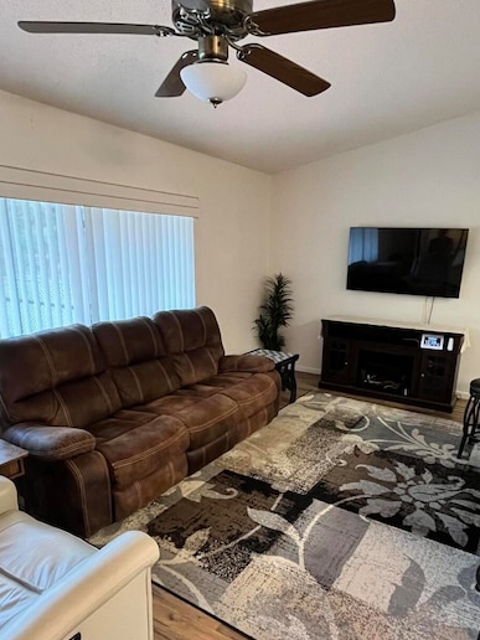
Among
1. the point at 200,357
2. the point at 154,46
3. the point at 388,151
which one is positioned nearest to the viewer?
the point at 154,46

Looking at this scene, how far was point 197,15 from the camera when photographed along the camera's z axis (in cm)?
154

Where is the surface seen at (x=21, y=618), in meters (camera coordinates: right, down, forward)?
(-0.63, 0.86, 1.20)

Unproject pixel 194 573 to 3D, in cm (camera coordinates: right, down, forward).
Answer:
(-23, 129, 208)

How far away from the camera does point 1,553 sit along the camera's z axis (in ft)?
5.54

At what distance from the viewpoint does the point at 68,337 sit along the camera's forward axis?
121 inches

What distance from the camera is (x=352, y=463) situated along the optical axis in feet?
10.5

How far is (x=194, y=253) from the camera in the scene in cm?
466

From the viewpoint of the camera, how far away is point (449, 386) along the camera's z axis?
431 cm

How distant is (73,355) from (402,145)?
4.00 meters

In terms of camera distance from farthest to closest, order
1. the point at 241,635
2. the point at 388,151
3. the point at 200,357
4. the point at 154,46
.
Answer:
the point at 388,151
the point at 200,357
the point at 154,46
the point at 241,635

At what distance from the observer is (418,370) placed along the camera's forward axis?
445 centimetres

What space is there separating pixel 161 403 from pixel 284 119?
260cm

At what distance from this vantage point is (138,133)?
3.91 m

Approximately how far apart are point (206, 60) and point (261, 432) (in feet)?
9.41

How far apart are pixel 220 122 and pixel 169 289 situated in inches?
62.2

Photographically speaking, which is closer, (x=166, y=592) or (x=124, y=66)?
(x=166, y=592)

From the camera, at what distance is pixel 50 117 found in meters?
3.22

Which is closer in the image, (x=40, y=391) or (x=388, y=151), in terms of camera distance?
(x=40, y=391)

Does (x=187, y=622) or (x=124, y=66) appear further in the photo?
(x=124, y=66)

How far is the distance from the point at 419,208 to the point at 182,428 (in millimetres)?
3580

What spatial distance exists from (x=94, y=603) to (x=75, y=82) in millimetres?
2865

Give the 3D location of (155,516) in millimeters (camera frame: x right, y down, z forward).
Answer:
(-510, 1214, 2576)
